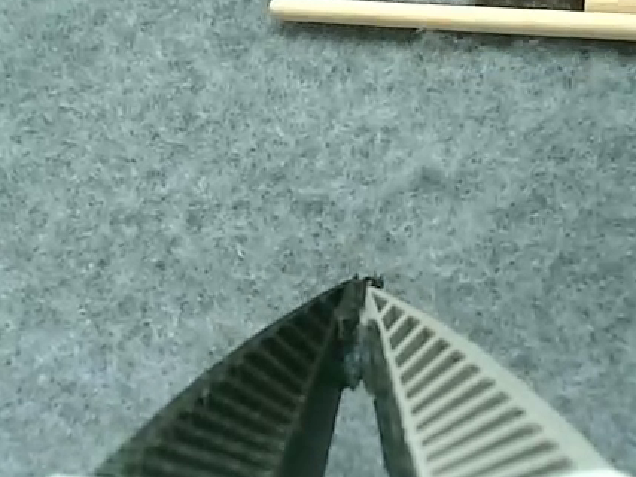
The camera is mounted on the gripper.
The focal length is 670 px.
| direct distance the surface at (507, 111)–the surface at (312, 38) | 5 cm |
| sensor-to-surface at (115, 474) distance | 8 cm |
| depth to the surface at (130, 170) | 18 cm |
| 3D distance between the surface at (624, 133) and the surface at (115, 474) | 12 cm |
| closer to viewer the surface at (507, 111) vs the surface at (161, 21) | the surface at (507, 111) |
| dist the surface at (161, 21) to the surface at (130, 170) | 4 cm |
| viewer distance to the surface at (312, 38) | 16 cm |
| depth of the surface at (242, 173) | 17 cm |
